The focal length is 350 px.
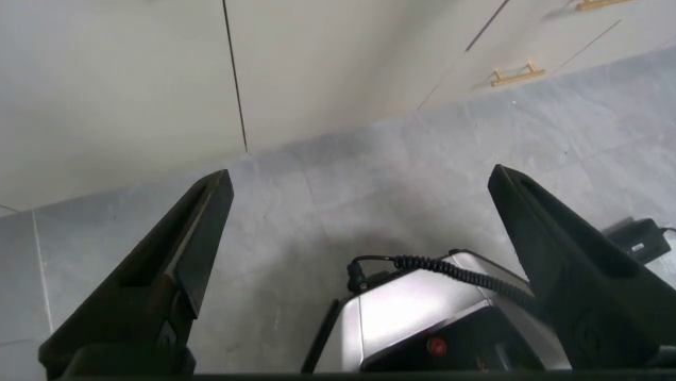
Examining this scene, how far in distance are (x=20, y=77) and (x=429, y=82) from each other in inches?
24.49

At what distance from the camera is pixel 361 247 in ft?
2.619

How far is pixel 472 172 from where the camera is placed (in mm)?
918

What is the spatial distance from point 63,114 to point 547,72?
104.6 cm

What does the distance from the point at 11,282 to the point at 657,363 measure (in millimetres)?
877

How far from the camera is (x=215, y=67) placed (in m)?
0.420

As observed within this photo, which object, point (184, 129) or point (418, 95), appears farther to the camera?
point (418, 95)

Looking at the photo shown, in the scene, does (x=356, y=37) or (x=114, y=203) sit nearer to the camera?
(x=356, y=37)

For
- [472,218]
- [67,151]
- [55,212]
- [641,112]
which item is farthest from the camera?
[641,112]

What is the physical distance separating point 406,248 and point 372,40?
490 millimetres

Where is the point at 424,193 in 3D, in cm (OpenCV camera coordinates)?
(21.9, 0.6, 87.2)

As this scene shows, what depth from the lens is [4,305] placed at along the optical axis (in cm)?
61.6

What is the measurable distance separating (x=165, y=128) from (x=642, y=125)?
4.424 ft

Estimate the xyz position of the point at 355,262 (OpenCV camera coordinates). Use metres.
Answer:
(0.030, 0.120, 0.579)

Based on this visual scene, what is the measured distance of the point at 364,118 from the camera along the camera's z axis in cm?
74.6

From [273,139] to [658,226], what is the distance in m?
1.090

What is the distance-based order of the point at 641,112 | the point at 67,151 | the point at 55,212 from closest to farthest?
the point at 67,151 → the point at 55,212 → the point at 641,112

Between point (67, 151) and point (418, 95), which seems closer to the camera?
point (67, 151)

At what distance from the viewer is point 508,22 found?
586 millimetres

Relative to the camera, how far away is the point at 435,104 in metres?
0.836

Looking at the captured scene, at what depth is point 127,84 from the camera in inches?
15.46

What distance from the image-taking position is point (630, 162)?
102.3cm

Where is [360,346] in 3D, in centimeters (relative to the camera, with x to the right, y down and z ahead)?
(3.2, 21.7, 47.8)
